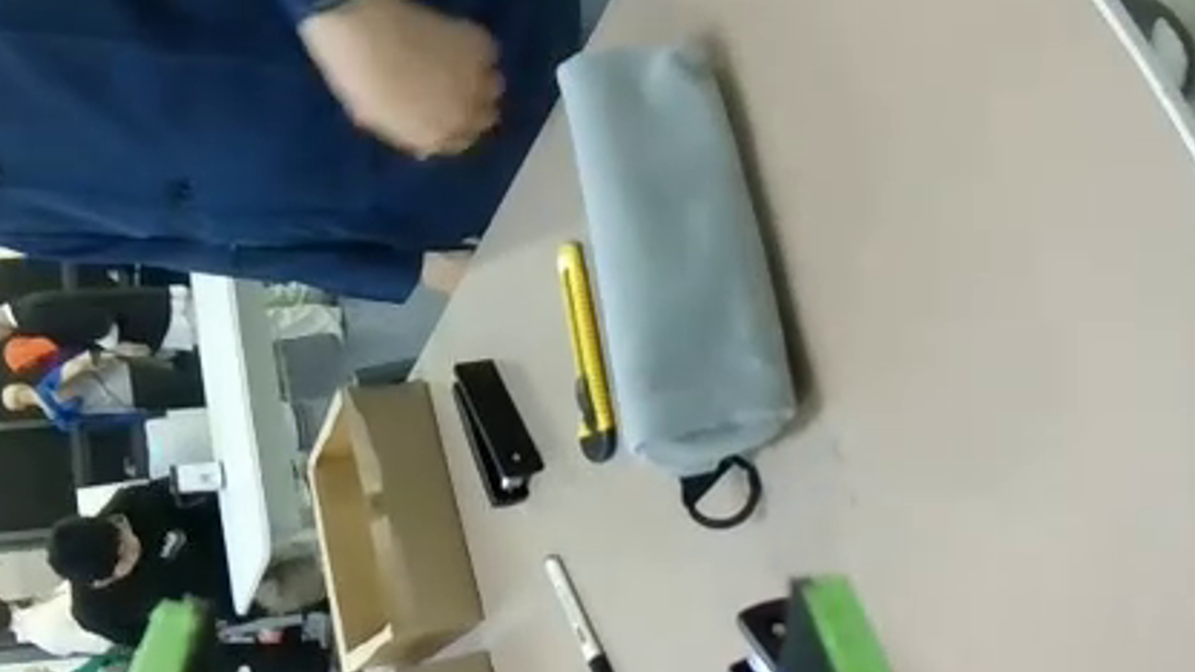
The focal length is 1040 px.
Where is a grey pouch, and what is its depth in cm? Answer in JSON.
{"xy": [705, 392], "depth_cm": 45.5}
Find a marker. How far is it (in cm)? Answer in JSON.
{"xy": [555, 567], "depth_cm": 73.7}
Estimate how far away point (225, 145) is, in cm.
75.4
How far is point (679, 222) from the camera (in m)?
0.472
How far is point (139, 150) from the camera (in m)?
0.741
